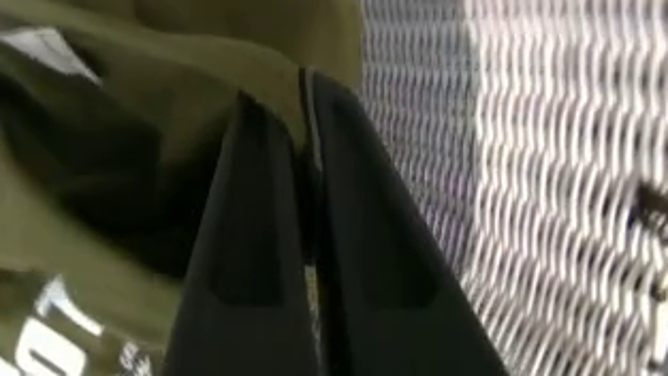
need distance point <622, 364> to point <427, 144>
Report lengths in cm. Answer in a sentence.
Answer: I get 18.9 centimetres.
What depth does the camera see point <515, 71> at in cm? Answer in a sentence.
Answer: I'd estimate 44.2 centimetres.
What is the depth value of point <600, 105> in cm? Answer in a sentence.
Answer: Its depth is about 40.3 centimetres.
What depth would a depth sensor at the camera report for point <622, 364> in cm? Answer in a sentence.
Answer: The camera is 42.6 centimetres from point <622, 364>.
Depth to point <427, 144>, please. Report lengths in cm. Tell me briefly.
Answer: About 52.7 centimetres from the camera.
